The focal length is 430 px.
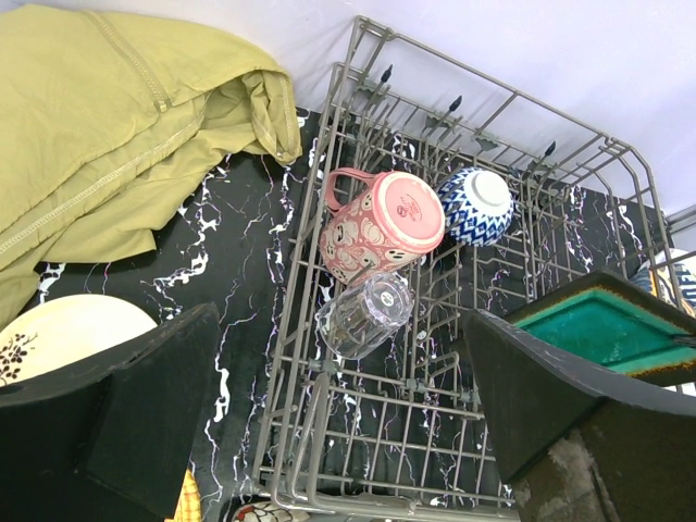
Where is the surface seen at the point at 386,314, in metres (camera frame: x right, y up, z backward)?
(0.031, -0.042, -0.354)

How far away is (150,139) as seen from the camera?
463mm

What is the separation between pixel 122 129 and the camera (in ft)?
1.452

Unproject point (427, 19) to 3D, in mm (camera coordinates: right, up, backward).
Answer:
(88, 278, -474)

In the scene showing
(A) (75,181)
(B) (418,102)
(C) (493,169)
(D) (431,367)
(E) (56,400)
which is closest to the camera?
(E) (56,400)

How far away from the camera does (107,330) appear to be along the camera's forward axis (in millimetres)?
405

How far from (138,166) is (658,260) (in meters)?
0.843

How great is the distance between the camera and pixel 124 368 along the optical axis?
0.088 metres

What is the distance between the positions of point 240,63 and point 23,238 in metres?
0.296

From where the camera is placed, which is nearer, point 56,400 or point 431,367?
point 56,400

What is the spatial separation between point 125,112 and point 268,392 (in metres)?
0.328

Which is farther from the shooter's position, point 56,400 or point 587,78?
point 587,78

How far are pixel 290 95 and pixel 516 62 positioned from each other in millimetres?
288

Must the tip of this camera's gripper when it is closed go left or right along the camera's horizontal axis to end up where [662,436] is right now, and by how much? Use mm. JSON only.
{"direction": "right", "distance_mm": 45}

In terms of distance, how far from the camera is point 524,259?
2.156 ft

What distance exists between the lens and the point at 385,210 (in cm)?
38.6

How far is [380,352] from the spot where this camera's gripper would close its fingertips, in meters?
0.375

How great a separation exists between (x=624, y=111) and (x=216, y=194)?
0.573m

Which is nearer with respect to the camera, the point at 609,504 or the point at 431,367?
the point at 609,504

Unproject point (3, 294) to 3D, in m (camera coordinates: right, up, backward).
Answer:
(-0.316, -0.027, -0.383)

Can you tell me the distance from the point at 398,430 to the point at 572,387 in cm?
43.5

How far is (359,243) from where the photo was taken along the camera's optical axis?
414mm

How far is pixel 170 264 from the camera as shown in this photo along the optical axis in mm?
461

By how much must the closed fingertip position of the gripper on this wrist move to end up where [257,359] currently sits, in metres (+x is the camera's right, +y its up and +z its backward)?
(-0.098, -0.083, -0.308)

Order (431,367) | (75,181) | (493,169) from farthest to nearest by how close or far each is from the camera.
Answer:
(493,169) → (431,367) → (75,181)

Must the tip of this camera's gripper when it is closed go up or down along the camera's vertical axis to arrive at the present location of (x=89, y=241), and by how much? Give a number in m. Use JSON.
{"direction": "up", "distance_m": 0.042}

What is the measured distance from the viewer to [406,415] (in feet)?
1.517
